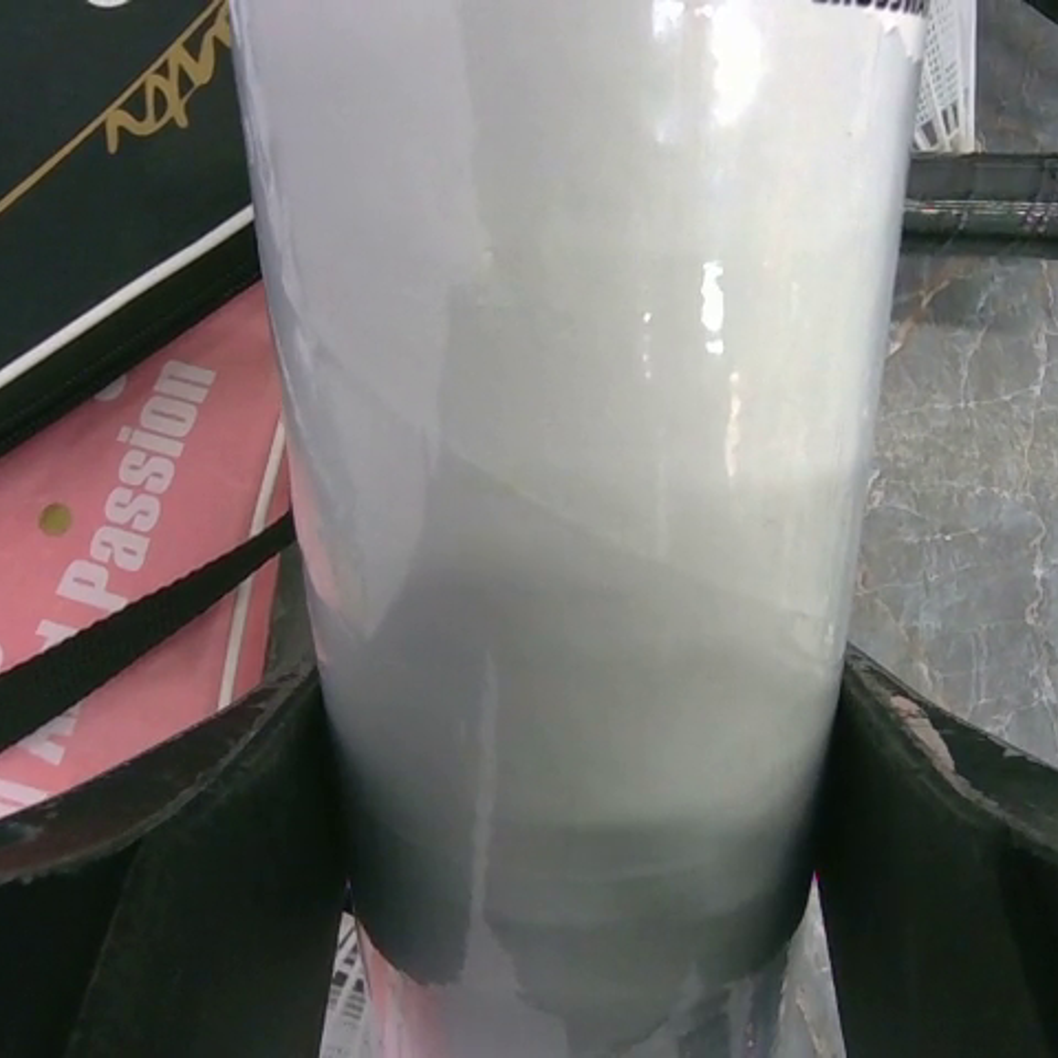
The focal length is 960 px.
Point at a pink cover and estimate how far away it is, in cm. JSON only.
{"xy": [144, 483], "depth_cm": 24.4}
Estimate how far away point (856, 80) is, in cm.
7.5
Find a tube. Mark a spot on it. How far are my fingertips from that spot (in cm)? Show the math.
Where the fingertips would meet: at (584, 651), depth ≈ 14.9 cm
Tube: at (578, 186), depth ≈ 7.0 cm
Forward = object depth - fingertip depth = 7.0 - 14.9 = -7.9 cm
Right of the fingertips ≈ 0.1 cm
Down from the fingertips ≈ -4.4 cm
Straight-line distance = sqrt(forward^2 + right^2 + down^2) = sqrt((-7.9)^2 + 0.1^2 + (-4.4)^2) = 9.0 cm
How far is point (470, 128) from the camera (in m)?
0.069
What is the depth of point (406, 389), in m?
0.078
